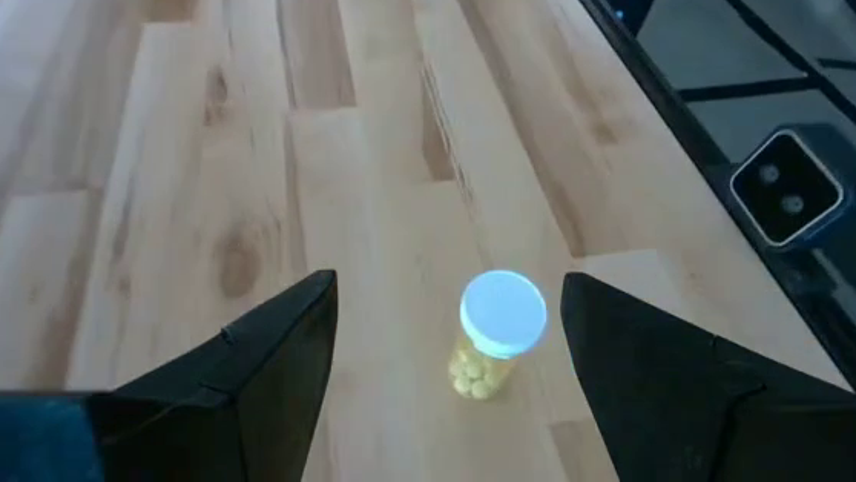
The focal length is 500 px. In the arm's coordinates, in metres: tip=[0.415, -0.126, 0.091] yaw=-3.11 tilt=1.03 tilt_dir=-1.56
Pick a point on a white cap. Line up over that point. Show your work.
White cap: at (500, 332)
Where the gripper would land: (429, 430)
Offset right in the image ≈ 0.018 m
Offset up in the image ≈ 0.012 m
Image right, in the arm's axes = (cos(yaw), sin(yaw)) = (cos(-3.11), sin(-3.11)) = (-1.000, -0.032)
Image up, in the arm's axes = (-sin(yaw), cos(yaw)) = (0.032, -1.000)
Move = offset right × image right + offset up × image up = 0.018 × (-1.000, -0.032) + 0.012 × (0.032, -1.000) = (-0.018, -0.013) m
Target = tip + move = (0.415, -0.126) + (-0.018, -0.013) = (0.397, -0.139) m
Length of the move = √((-0.018)² + (-0.013)²) = 0.022 m
Lined up already (within 0.02 m)? 0.022 ≥ 0.02, so no
